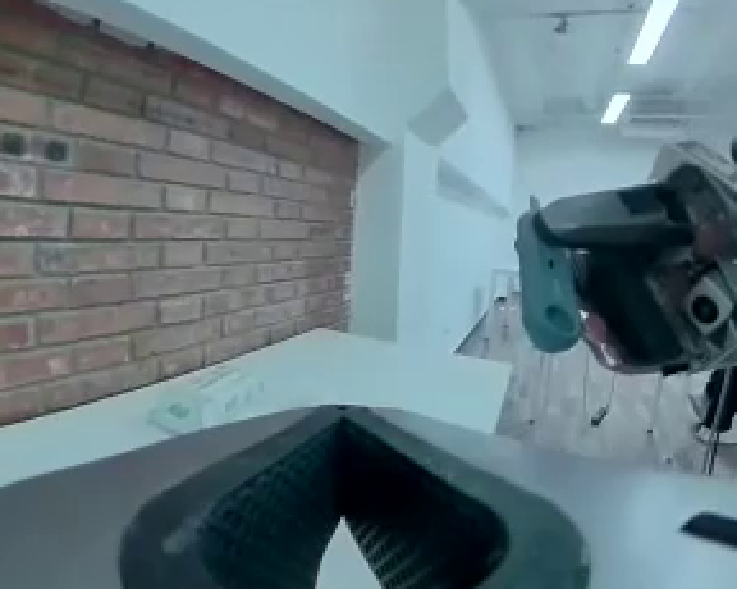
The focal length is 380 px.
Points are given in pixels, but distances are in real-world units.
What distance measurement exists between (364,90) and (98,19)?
760 mm

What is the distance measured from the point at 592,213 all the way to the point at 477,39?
3.123 m

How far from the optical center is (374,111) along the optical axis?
1117 millimetres

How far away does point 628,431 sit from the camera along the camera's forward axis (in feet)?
6.496

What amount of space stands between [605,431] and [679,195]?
2283 millimetres

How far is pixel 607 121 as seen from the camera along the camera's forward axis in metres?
4.485

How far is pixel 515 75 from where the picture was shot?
386.3cm

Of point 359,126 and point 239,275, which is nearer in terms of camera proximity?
point 239,275

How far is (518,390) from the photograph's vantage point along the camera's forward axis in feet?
8.419

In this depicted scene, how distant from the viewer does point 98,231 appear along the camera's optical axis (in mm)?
552

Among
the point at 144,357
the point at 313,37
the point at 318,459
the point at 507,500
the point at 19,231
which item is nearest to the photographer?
the point at 507,500

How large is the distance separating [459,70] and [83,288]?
4.565ft

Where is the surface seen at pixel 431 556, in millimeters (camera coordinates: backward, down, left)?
(-84, 61, -15)

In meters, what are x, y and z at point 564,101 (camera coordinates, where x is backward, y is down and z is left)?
(-4.518, -2.494, -2.702)

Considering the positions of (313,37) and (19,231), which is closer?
(19,231)

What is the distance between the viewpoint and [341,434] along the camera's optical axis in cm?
10.9

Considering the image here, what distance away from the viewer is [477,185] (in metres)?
2.690

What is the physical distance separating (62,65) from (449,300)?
2.551 meters

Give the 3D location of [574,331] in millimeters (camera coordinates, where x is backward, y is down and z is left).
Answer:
(-169, 19, -93)

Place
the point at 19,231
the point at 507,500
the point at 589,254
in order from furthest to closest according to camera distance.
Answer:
the point at 19,231 → the point at 589,254 → the point at 507,500

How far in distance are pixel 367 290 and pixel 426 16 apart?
3.395ft

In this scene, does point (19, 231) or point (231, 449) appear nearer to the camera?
point (231, 449)

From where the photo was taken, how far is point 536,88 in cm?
414.9
